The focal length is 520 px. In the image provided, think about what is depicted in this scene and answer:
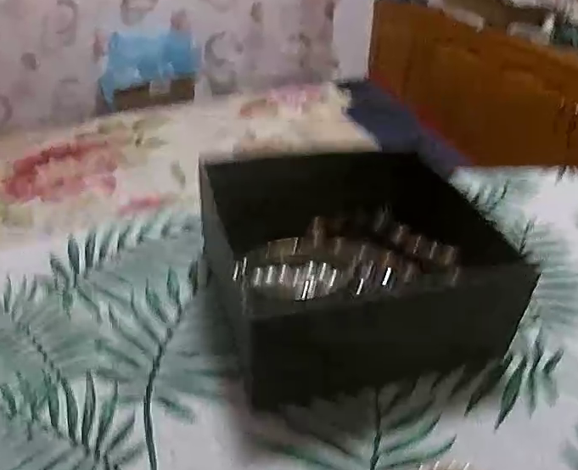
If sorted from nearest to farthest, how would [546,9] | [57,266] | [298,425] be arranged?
[298,425] < [57,266] < [546,9]

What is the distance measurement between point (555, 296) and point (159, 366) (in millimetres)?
224

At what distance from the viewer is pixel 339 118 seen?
1347mm

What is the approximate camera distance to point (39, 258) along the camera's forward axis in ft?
0.968

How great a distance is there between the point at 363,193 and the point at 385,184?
1.4 centimetres

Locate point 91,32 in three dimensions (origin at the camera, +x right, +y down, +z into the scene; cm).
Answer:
(-76.6, -82.0, 183.1)

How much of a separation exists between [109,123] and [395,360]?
125.8 cm

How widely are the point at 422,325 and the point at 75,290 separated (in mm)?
186

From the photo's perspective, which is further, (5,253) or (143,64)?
(143,64)

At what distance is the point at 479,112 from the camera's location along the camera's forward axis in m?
1.743

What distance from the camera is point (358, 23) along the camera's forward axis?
223.0 centimetres

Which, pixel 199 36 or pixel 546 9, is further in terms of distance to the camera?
pixel 199 36

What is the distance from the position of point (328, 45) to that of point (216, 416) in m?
2.196

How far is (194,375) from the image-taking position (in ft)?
0.733

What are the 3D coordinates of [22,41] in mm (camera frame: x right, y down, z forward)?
(-1007, -790, 1713)

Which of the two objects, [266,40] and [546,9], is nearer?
[546,9]

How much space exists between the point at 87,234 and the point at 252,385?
175 mm

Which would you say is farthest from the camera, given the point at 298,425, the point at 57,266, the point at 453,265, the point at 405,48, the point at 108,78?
the point at 405,48

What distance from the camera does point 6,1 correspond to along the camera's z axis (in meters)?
1.609

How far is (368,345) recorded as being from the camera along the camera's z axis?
200mm

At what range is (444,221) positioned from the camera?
27.8 cm

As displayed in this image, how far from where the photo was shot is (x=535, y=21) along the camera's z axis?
159.6cm

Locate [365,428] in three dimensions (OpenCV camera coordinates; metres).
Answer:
(0.031, 0.079, 0.201)
